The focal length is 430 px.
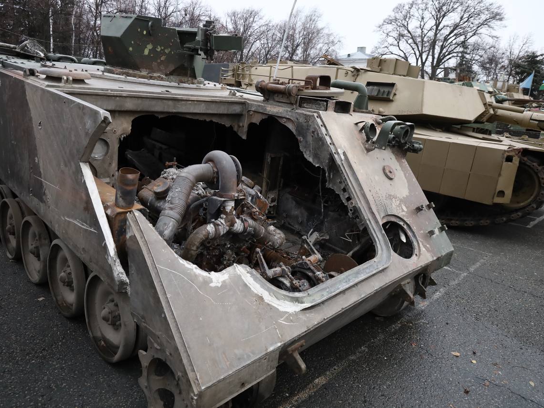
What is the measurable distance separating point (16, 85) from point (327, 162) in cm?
254

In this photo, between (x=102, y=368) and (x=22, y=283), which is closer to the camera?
(x=102, y=368)

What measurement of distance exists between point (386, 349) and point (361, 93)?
244 cm

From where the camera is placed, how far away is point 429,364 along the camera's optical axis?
340cm

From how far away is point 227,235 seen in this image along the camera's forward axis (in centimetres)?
314

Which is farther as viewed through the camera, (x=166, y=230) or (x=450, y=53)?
(x=450, y=53)

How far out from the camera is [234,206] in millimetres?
3140

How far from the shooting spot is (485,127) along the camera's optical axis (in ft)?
28.9

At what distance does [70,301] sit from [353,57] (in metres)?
43.3

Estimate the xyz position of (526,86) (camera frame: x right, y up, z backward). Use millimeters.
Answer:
(12990, 5994, -22199)

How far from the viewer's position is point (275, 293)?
238 cm

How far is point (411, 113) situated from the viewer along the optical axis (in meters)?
7.60

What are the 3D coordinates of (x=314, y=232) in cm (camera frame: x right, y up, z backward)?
(42, -28, -423)

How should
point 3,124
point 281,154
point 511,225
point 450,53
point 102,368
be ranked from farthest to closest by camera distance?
1. point 450,53
2. point 511,225
3. point 281,154
4. point 3,124
5. point 102,368

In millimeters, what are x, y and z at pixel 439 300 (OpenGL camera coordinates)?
(1743, -1004, -4521)

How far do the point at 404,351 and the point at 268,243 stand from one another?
1431mm

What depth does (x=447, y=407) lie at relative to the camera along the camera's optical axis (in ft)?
9.69

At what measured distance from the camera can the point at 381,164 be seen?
146 inches

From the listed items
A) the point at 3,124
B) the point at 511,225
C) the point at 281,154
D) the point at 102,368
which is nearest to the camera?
the point at 102,368

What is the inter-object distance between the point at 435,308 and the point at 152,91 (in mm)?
3377

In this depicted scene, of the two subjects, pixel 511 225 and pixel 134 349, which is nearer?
pixel 134 349

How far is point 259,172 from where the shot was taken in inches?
193

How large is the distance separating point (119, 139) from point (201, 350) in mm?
1971
